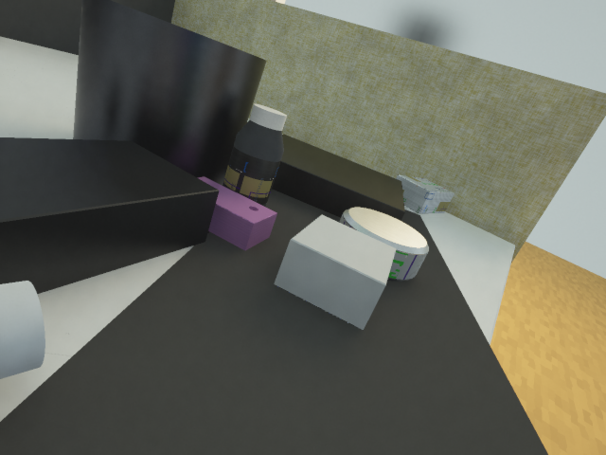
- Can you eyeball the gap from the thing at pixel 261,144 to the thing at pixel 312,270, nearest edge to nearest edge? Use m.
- 0.061 m
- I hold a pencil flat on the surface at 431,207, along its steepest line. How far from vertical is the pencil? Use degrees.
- 0 degrees
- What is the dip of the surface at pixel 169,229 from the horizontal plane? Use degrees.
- 90 degrees
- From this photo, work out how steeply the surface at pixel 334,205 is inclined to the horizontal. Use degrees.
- 90 degrees
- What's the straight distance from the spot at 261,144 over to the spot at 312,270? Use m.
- 0.128 m
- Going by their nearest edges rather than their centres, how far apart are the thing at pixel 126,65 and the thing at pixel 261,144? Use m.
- 0.009 m
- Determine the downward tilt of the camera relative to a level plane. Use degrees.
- 21 degrees
